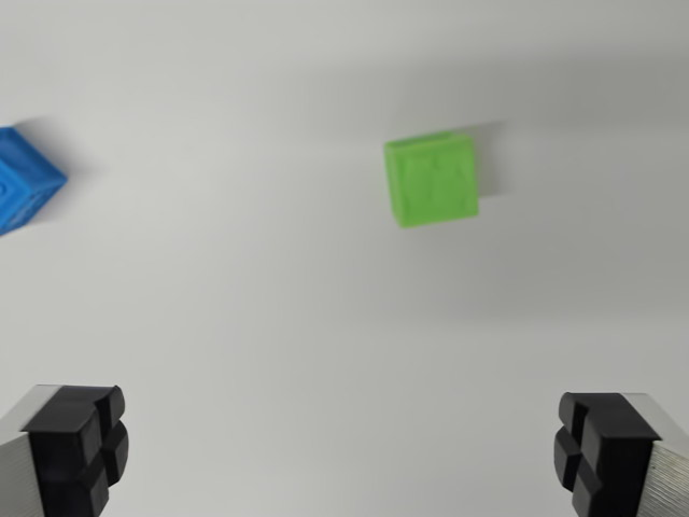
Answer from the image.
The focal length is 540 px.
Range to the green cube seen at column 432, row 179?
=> 0.365 m.
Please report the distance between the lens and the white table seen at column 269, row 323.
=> 0.443 m.
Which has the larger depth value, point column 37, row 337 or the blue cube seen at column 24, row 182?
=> Point column 37, row 337.
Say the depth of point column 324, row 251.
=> 0.429 m.
